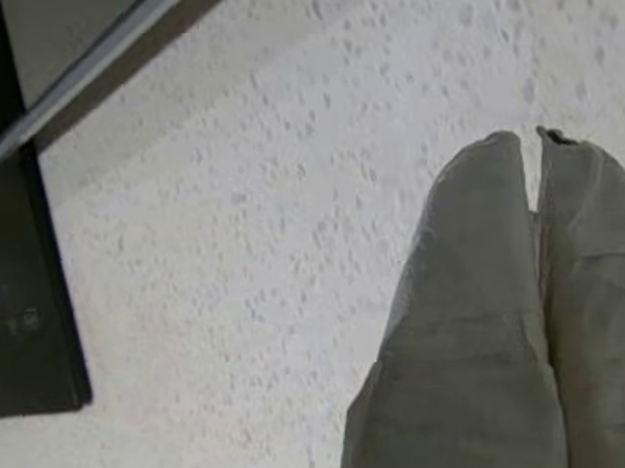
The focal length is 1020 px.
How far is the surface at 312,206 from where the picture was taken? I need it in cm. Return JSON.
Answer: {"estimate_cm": 26.1}
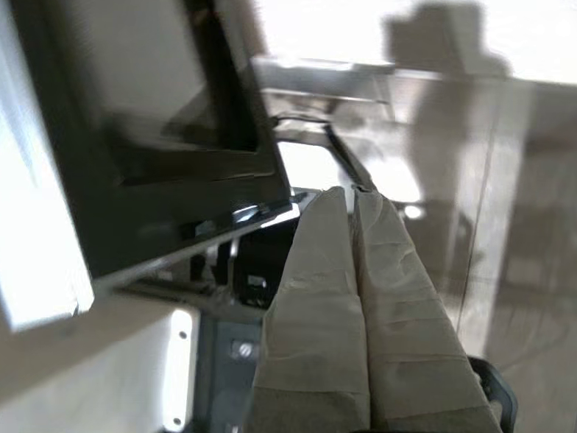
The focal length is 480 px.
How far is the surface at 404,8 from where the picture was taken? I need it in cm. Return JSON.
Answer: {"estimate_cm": 36.6}
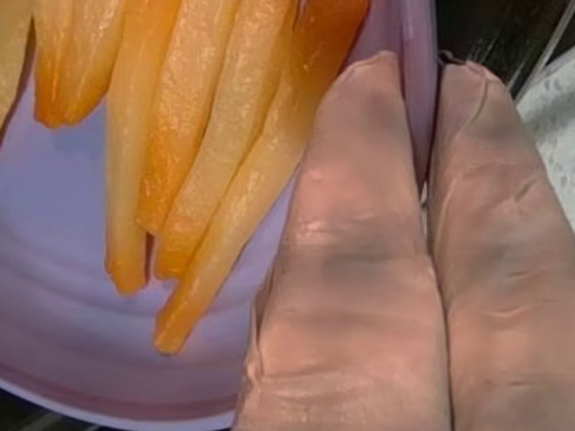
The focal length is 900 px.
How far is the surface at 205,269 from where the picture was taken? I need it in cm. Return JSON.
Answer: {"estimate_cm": 18.7}
